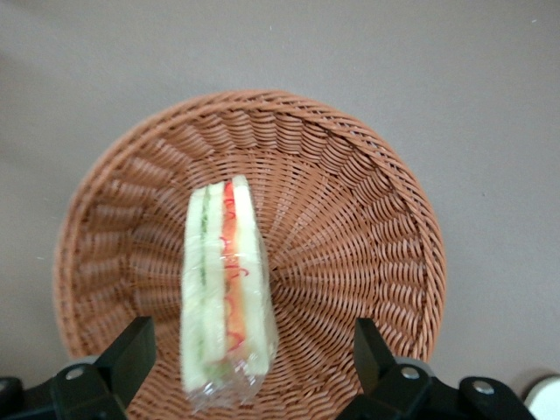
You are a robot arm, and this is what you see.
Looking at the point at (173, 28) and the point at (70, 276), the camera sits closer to the point at (70, 276).
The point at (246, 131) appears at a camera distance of 26.7 cm.
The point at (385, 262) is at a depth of 29.1 cm.
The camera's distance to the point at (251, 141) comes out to 27.8 cm.
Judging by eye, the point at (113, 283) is 28.2 cm from the camera.
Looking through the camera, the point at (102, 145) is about 29.3 cm away.
